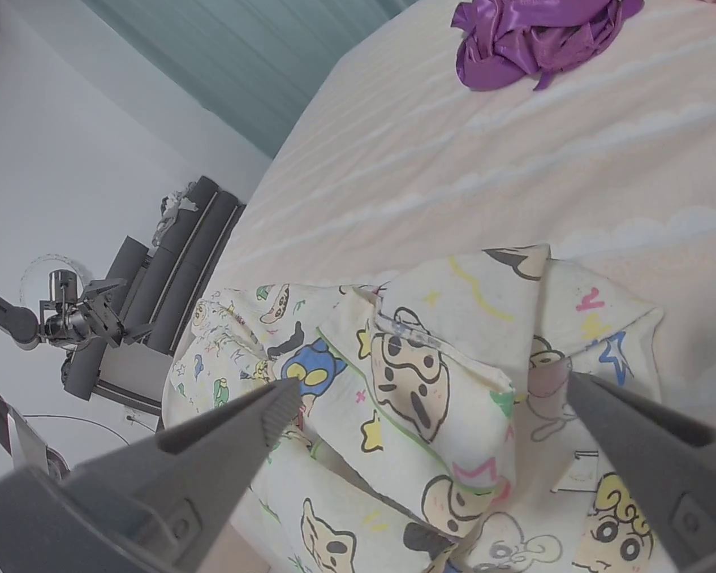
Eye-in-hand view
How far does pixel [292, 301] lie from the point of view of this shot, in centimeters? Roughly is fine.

Approximately 31 centimeters.

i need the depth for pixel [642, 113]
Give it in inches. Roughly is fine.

Approximately 4 inches.

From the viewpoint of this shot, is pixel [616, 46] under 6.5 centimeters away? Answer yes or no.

No.

